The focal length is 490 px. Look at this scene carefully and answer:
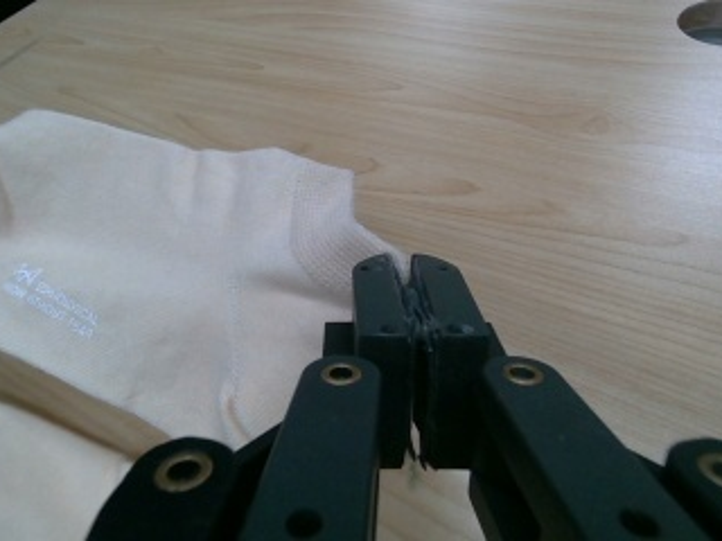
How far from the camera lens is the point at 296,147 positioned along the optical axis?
0.855 ft

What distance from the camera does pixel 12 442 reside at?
18.3 cm

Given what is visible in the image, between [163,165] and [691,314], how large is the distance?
0.618 feet

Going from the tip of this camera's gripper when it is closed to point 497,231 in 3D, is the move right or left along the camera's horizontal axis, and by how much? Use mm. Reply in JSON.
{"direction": "right", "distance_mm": 48}

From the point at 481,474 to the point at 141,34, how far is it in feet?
1.370

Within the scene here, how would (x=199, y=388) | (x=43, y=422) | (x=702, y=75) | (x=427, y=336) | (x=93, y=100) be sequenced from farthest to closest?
(x=93, y=100), (x=702, y=75), (x=43, y=422), (x=199, y=388), (x=427, y=336)

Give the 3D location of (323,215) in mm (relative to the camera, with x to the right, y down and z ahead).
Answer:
(-10, -16, 138)

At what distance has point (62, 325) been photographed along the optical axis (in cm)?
14.9

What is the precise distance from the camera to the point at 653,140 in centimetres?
22.0

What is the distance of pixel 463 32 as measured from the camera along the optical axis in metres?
0.301

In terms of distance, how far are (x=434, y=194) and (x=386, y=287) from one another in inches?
5.46

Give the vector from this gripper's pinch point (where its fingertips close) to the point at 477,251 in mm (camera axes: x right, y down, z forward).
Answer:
(38, -14, 87)

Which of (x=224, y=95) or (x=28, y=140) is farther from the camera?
(x=224, y=95)

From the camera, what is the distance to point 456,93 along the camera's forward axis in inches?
10.46

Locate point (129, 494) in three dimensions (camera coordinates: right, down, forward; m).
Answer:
(-0.024, 0.024, 0.051)

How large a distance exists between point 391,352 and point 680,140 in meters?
0.209

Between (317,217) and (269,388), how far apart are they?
0.049 m

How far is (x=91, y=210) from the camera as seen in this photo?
16.7 centimetres

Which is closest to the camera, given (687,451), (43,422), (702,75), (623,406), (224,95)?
(687,451)

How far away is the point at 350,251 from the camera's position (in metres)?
0.127

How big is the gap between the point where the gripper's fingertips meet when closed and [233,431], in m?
0.053

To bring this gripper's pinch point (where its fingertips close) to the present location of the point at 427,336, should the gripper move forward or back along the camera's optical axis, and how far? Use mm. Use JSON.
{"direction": "back", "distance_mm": 31}

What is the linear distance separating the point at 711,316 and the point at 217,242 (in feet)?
0.547

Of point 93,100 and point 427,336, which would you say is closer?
point 427,336

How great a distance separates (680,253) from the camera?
0.183m

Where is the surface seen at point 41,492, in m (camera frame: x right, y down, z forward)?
(-0.110, 0.077, 0.168)

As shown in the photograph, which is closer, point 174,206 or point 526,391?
point 526,391
